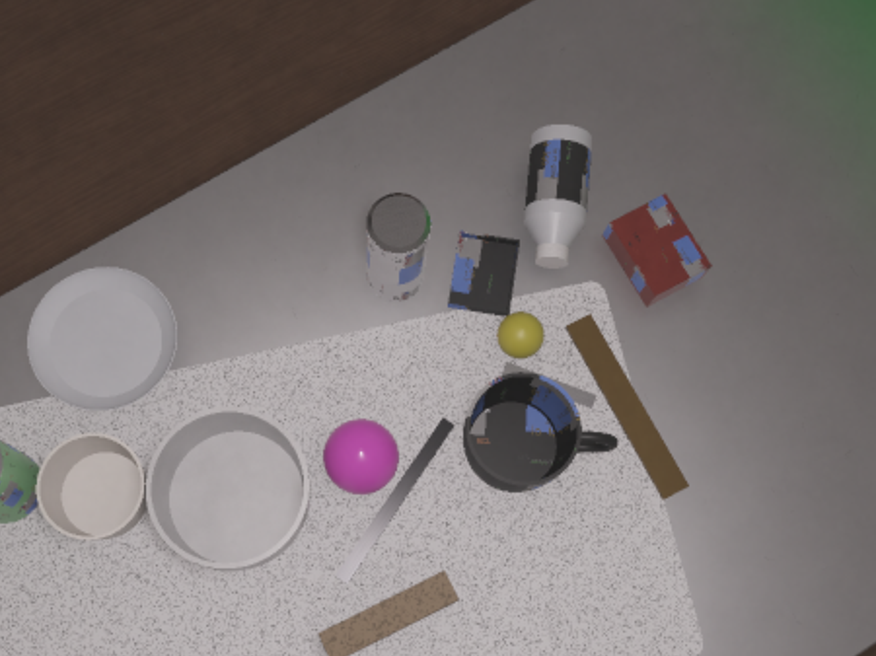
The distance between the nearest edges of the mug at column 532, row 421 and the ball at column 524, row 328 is 3.0 cm.
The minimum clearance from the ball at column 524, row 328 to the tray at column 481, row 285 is 0.6 cm.
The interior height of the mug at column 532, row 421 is 7.3 cm.
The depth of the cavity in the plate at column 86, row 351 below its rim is 1.4 cm.
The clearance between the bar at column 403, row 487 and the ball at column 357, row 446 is 1.3 cm.
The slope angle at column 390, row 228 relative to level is 0 deg.
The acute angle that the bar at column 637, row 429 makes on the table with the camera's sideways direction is 62 deg.
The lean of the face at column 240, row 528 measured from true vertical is 90 deg.
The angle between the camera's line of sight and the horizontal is 73 deg.
